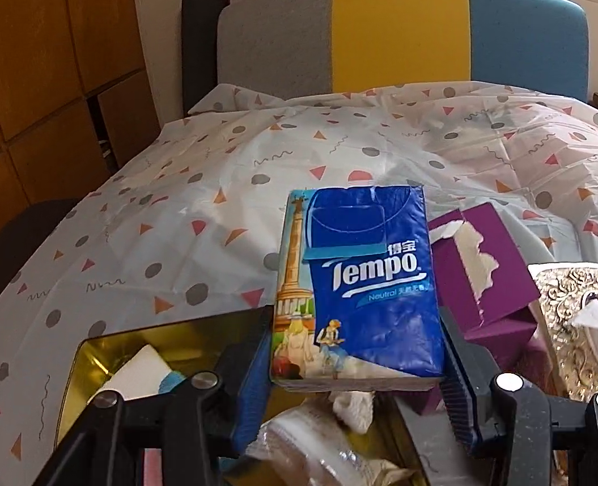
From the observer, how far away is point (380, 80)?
84.1 centimetres

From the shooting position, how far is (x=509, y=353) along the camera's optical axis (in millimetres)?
181

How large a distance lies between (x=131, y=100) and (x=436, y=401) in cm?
145.5

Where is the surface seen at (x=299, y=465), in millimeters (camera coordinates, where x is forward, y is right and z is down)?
(190, -6, 142)

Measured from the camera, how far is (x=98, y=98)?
104.8 cm

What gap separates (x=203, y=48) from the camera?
100.5 centimetres

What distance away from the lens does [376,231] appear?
111 millimetres

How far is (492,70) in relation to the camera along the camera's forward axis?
72.6 centimetres

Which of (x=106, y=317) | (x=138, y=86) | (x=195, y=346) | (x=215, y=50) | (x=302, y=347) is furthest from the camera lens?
(x=138, y=86)

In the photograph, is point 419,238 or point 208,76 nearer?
point 419,238

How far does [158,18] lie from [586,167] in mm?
1524

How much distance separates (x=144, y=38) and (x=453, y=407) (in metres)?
1.625

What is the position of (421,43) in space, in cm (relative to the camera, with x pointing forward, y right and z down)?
(76.4, 30.6, -52.3)

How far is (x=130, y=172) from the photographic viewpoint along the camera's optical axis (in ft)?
2.475

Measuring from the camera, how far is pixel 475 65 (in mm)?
738

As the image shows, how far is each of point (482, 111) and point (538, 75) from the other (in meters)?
0.272

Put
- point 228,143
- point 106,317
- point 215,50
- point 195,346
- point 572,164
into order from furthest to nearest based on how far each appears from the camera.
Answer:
point 215,50 > point 228,143 > point 572,164 > point 106,317 > point 195,346

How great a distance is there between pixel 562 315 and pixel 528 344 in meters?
0.033

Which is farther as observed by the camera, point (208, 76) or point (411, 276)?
point (208, 76)

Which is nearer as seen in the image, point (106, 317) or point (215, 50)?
point (106, 317)

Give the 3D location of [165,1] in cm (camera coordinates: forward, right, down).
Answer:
(109.1, -58.8, -94.6)

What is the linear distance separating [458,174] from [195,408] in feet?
1.988

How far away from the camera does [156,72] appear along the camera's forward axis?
4.284ft
